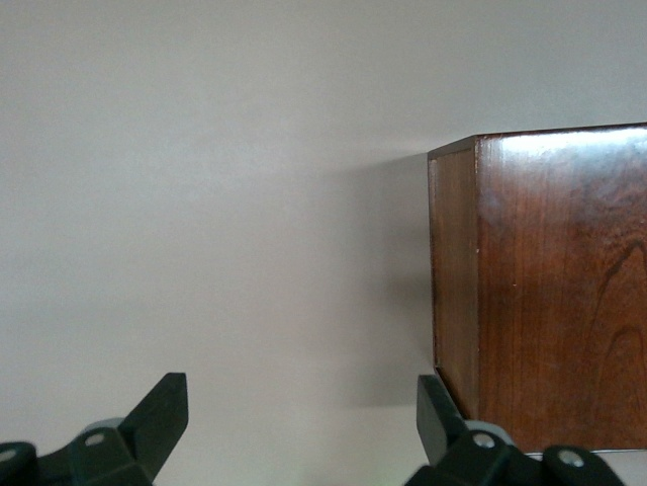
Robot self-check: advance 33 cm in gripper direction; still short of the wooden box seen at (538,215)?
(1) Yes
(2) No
(2) No

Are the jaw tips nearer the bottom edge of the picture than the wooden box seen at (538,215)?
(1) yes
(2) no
(1) yes

